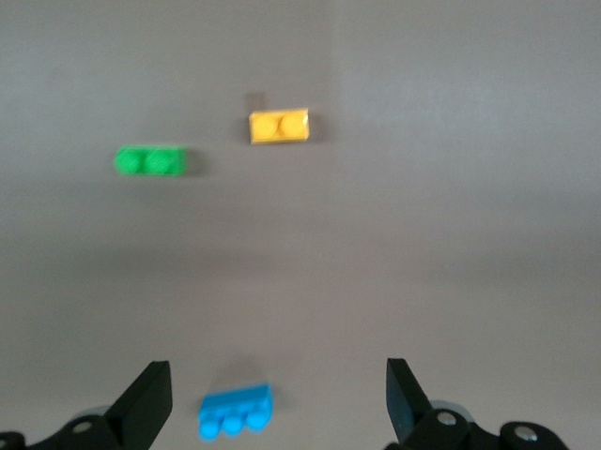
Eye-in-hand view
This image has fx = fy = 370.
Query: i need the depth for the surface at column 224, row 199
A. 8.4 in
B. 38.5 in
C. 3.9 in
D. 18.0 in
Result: D.
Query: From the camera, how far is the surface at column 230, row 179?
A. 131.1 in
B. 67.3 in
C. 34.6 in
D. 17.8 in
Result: D.
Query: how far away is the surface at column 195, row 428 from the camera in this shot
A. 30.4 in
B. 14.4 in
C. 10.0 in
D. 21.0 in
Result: D.
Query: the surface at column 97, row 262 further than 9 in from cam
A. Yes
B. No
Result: A.
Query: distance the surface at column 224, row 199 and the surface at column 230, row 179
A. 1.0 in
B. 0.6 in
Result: A.
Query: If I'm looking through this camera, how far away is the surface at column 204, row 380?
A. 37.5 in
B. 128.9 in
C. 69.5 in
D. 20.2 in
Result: D.
